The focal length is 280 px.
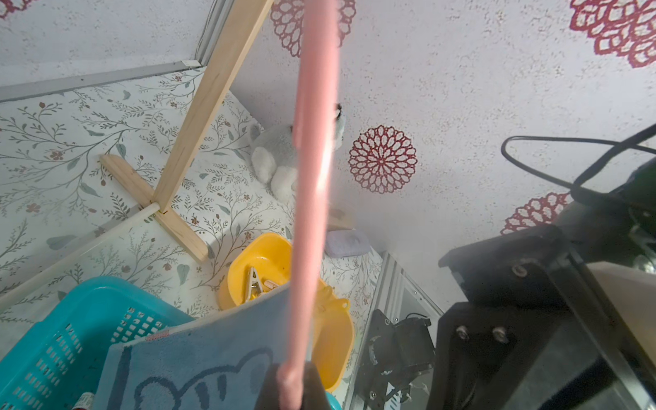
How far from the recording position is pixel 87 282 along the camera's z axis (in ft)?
0.824

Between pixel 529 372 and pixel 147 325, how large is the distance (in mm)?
324

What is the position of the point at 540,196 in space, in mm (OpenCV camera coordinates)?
(467, -13, 679)

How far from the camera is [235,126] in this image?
653 mm

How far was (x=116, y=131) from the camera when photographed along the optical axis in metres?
0.447

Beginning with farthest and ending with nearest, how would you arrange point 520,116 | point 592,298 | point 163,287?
point 520,116 > point 163,287 > point 592,298

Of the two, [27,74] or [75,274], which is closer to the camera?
[75,274]

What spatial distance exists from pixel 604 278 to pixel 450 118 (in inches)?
23.09

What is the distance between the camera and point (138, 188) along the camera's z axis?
412 millimetres

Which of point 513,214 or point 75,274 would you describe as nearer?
point 75,274

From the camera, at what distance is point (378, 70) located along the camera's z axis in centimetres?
65.9

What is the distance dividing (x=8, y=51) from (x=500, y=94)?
0.849m

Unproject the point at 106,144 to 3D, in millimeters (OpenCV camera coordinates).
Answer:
(-366, -92, 423)

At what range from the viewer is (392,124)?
703mm

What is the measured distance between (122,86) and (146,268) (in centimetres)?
35.1

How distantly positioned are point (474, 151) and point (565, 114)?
158 millimetres

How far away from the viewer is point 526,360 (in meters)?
0.126

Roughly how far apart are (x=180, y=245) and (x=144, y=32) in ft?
1.445

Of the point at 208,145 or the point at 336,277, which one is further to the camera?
the point at 336,277

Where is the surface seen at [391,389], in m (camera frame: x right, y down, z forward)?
(0.122, 0.345, 0.551)

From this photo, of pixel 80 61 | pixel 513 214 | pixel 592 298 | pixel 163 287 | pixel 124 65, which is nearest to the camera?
pixel 592 298

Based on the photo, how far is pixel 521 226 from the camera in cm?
71.6

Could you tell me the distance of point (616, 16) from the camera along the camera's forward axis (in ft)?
1.754
